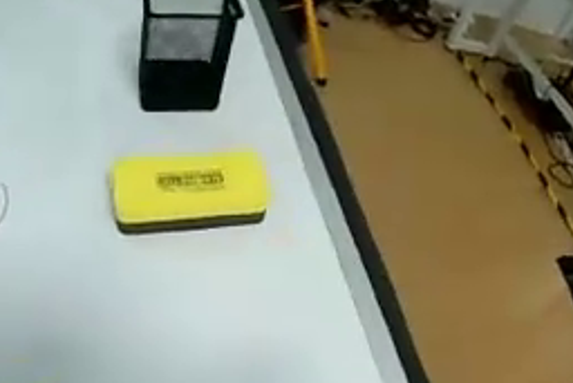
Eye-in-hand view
Q: What's the real length of the eraser, longest dimension? No need to be exact.
A: 11 cm
Q: Give me the range from the camera to the eraser. No need to be exact.
A: 31 cm
